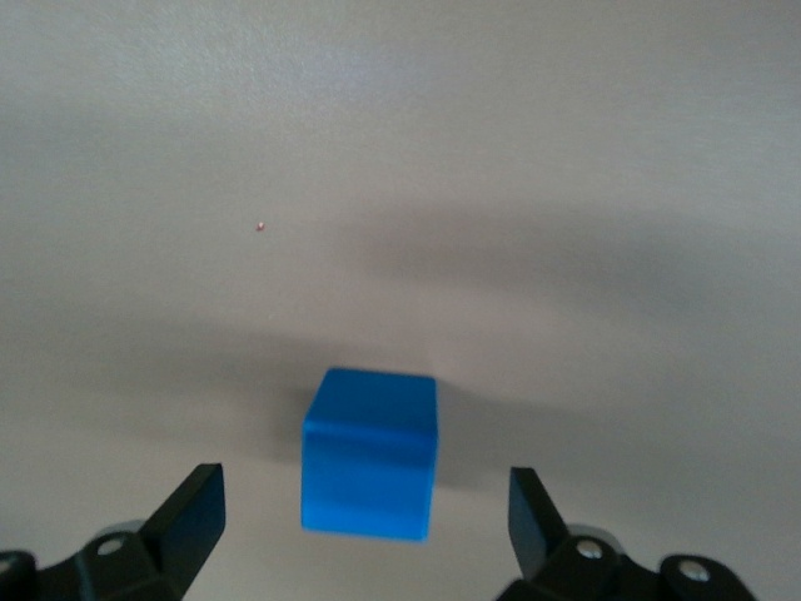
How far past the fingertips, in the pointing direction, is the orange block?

not in frame

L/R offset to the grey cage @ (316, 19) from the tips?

grey cage not found

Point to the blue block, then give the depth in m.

(371, 453), 0.176 metres

